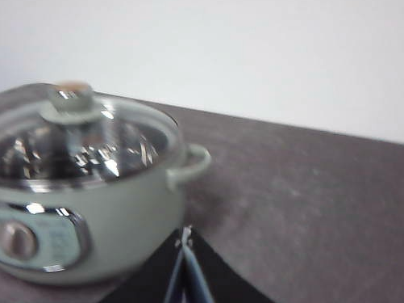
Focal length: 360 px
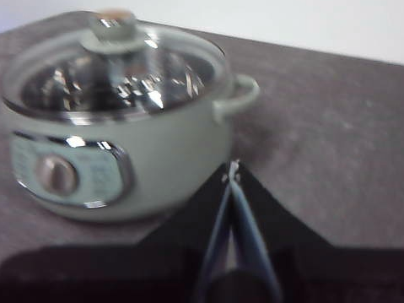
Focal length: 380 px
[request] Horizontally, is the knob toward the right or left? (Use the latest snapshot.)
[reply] left
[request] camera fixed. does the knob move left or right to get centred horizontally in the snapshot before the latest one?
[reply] right
